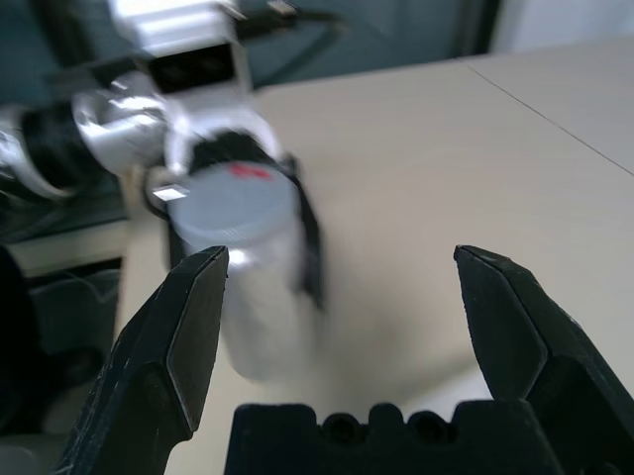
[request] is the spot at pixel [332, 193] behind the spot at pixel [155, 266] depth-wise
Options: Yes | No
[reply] Yes
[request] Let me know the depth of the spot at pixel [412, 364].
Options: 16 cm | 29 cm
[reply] 29 cm
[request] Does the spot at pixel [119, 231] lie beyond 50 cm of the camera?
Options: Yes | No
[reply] Yes
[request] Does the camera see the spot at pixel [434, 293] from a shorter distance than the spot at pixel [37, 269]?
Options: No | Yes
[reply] Yes
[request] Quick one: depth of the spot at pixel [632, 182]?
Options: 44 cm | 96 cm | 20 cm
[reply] 44 cm
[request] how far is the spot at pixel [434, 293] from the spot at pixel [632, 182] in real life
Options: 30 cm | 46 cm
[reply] 30 cm
